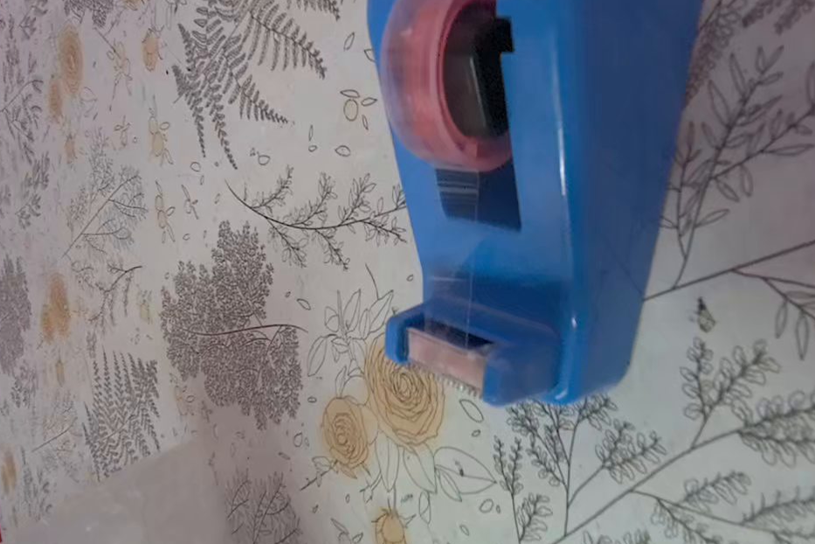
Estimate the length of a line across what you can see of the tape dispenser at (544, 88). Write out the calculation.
Actual span ≈ 6.6 cm
Endpoints: (378, 63), (679, 110)
Span in pixels = √((679 − 378)² + (110 − 63)²) = 305 px
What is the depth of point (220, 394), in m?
0.295
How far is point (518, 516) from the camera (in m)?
0.179
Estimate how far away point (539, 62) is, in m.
0.106
